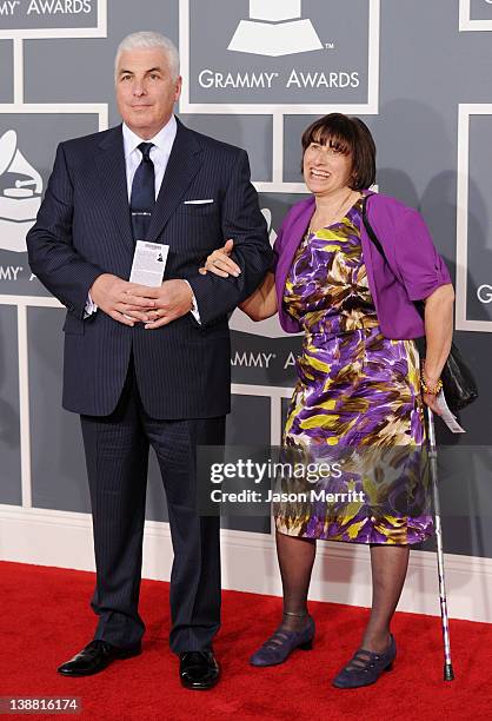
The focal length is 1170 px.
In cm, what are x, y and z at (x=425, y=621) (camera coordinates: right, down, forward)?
(65, 94, 420)

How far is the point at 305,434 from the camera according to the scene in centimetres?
364

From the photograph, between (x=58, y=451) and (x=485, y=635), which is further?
(x=58, y=451)

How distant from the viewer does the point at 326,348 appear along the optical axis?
11.8 ft

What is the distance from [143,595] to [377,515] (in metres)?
1.26

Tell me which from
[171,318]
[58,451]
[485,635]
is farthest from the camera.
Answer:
[58,451]

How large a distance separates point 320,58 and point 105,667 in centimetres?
222

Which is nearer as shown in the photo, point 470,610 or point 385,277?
point 385,277

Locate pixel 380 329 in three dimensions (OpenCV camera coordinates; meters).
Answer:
(0.41, -0.09, 3.53)

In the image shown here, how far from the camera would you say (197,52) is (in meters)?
4.36

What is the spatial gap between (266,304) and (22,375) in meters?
1.45

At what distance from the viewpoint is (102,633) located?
3.72m

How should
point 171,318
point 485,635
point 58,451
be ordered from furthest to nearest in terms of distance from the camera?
1. point 58,451
2. point 485,635
3. point 171,318

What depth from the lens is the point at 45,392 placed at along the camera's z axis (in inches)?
188

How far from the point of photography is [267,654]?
376 centimetres

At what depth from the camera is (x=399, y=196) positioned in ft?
13.5

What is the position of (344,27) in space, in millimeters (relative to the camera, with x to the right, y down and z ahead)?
(347, -1175, 4129)

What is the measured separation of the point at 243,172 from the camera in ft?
11.6

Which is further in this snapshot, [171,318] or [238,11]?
[238,11]

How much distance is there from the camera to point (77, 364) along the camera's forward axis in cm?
355

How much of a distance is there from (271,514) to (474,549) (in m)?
0.78

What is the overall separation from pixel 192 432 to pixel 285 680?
0.83m

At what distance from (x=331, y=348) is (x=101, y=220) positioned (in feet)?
2.60
